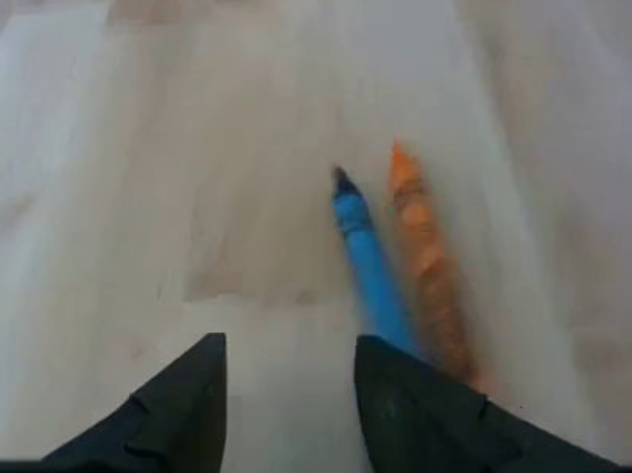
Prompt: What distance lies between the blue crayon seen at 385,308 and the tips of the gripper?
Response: 2.4 centimeters.

